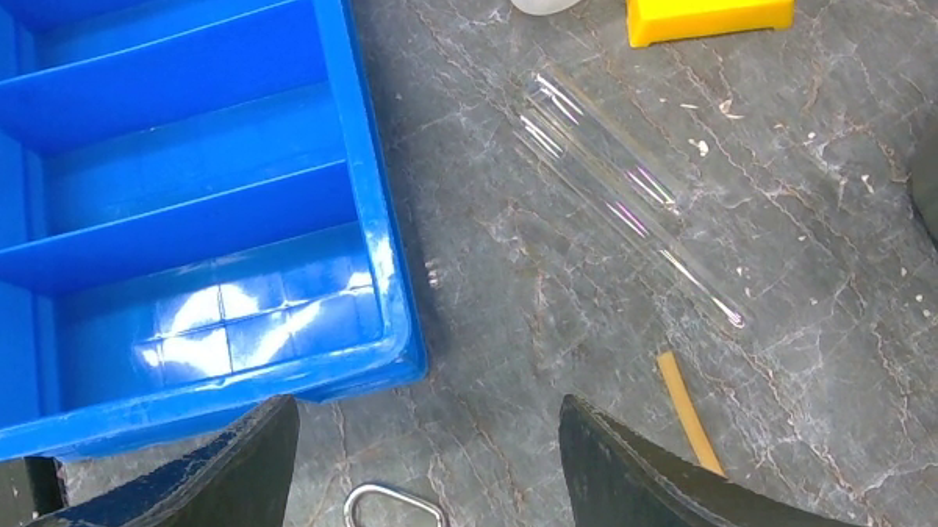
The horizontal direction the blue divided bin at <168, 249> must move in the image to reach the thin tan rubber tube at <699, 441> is right.
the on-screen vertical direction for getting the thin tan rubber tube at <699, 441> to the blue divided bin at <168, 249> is up
